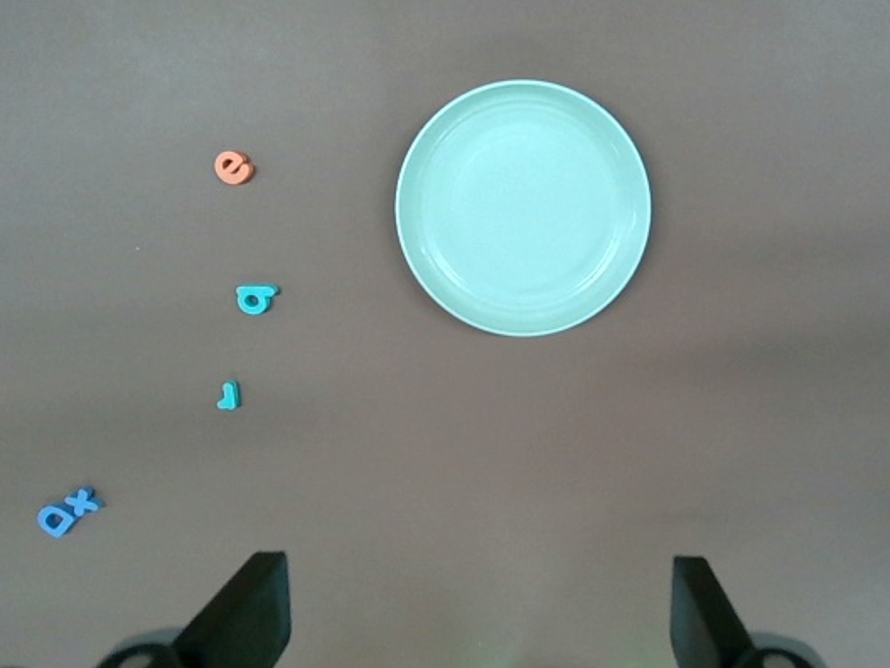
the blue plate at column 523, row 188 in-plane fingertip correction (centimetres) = right by 0.9, up by 13.3
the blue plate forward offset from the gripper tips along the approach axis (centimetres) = 37.8
